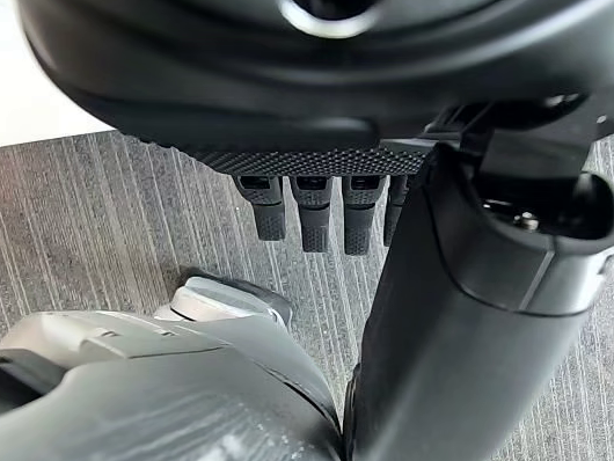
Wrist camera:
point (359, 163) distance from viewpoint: 0.11 metres
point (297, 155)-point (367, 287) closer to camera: point (297, 155)
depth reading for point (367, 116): 0.06 metres
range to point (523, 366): 0.07 metres
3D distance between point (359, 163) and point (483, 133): 0.05 metres
